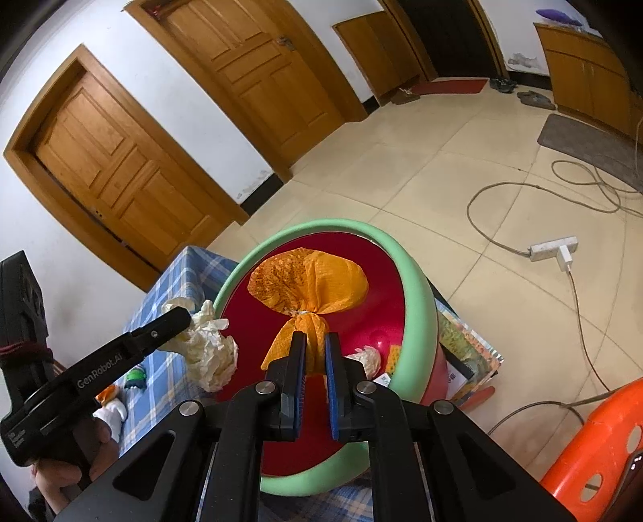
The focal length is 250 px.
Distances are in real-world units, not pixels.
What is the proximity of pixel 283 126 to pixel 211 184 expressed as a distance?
772 mm

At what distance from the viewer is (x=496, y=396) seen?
420 millimetres

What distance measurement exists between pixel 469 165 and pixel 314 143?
141.9cm

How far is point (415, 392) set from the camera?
10.7 cm

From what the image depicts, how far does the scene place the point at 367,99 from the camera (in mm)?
1741

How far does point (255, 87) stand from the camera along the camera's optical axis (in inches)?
57.78

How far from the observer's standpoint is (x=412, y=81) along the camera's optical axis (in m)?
1.760

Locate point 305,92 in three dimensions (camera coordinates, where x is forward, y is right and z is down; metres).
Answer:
(1.666, -0.088, -1.526)

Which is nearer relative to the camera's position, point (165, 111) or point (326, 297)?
point (326, 297)

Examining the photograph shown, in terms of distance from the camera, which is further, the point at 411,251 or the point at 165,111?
the point at 165,111

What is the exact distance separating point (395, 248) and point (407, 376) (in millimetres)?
88

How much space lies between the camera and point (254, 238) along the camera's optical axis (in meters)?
1.531

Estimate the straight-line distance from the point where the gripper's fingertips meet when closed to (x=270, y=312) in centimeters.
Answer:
19.1

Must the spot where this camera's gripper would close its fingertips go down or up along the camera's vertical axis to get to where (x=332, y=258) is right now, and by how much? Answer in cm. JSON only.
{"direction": "up", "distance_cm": 4.5}

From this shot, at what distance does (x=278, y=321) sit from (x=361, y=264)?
14.2 centimetres

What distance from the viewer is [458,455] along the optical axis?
0.141 ft

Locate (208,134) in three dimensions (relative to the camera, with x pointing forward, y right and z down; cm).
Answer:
(133.6, -70.9, -92.6)

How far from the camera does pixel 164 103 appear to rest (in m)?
1.076

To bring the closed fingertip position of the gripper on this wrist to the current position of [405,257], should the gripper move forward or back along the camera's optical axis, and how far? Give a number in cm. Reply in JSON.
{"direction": "forward", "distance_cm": 2.7}

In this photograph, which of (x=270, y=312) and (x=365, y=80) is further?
(x=365, y=80)

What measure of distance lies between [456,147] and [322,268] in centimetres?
130.0

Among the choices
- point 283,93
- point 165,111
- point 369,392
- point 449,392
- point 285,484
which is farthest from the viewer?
point 283,93

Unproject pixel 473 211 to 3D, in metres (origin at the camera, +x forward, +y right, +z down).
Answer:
(0.754, 0.571, -0.230)

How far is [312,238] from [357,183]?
1130 mm

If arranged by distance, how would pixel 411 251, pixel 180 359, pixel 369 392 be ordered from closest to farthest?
pixel 369 392, pixel 180 359, pixel 411 251

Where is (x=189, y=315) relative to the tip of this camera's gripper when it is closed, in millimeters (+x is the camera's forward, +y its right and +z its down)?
(49, -102, -4)

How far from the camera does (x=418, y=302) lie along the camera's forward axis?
13.0cm
